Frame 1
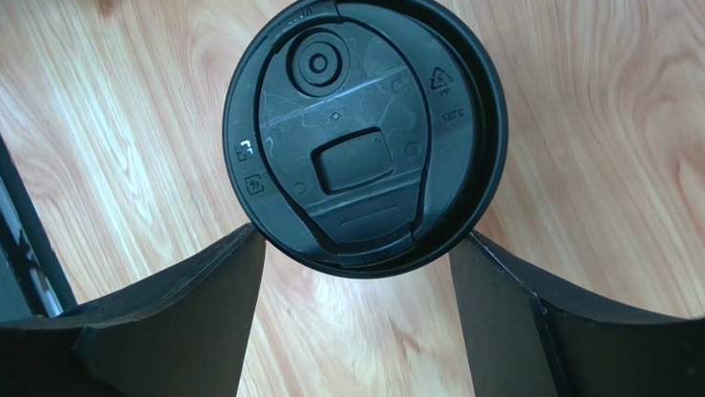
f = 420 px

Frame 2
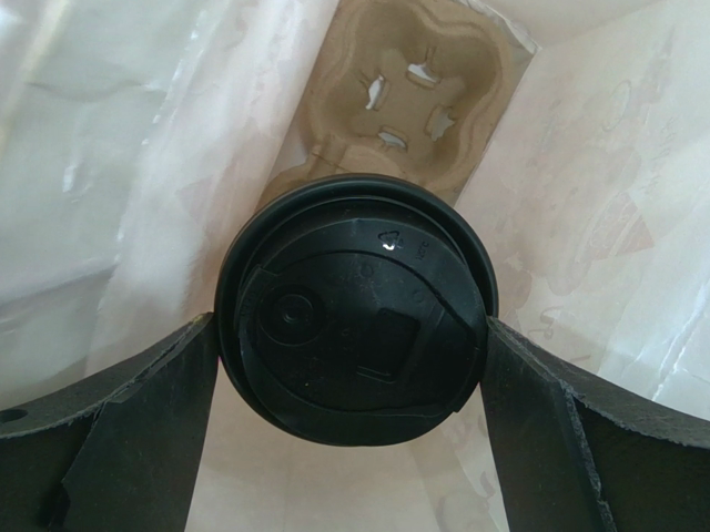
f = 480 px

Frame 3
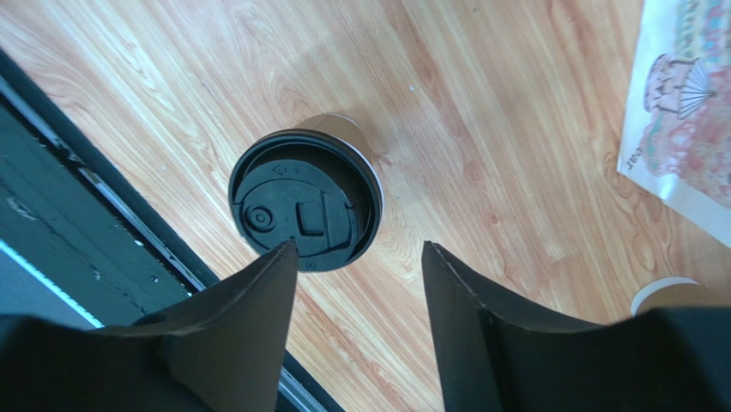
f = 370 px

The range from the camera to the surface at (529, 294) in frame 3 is 35.3 centimetres.
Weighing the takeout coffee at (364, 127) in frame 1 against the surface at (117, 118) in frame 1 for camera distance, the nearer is the takeout coffee at (364, 127) in frame 1.
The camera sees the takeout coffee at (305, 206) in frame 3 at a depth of 19.8 centimetres.
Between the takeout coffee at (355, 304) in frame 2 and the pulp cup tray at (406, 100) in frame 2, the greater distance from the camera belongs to the pulp cup tray.
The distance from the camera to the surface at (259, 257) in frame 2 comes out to 13.3 centimetres.
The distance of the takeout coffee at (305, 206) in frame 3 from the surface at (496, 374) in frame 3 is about 14.4 centimetres.
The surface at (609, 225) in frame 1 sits 19.7 centimetres from the camera.
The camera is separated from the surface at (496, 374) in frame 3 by 6.8 centimetres.
